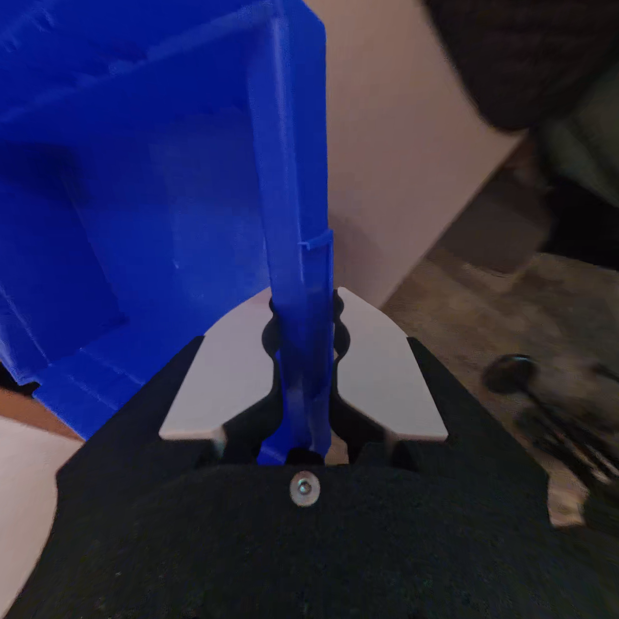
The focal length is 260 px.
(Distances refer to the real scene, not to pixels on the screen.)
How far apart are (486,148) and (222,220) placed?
0.804 feet

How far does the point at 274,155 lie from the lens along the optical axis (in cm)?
8.4

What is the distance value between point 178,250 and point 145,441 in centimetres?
16.9

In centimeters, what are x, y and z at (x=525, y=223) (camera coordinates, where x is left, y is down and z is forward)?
(-26.2, -10.4, 31.5)

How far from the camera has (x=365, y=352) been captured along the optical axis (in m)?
0.09

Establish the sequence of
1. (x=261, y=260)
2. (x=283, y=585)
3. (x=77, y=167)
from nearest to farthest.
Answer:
1. (x=283, y=585)
2. (x=261, y=260)
3. (x=77, y=167)

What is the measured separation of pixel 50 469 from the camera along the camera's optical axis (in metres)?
0.35

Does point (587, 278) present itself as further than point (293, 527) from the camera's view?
Yes

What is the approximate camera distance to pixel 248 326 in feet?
0.32

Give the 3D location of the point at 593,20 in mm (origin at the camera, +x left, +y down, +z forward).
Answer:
(-203, -206, 185)

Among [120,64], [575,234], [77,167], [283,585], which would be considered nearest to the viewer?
[283,585]

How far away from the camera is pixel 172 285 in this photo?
0.22 m

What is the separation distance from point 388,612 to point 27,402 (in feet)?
1.48

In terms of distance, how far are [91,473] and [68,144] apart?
26.5cm

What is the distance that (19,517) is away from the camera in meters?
0.43

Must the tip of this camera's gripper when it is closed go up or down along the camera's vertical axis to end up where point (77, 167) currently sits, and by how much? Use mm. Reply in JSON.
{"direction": "up", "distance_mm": 108}

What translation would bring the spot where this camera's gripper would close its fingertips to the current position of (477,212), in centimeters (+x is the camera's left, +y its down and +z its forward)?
(-19.8, -10.4, 16.0)

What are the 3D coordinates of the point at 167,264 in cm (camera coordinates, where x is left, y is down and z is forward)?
(11.5, -3.6, 21.1)

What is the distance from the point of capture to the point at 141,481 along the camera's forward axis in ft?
0.17

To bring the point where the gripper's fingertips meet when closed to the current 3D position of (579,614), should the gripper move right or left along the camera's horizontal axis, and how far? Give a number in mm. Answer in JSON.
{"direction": "right", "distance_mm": 42}

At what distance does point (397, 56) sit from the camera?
0.21 m

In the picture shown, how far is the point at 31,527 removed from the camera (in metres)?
0.45

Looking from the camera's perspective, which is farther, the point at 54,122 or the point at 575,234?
the point at 575,234

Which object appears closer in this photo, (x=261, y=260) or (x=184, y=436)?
(x=184, y=436)

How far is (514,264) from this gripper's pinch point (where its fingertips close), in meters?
0.34

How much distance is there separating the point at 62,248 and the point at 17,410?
21.9 centimetres
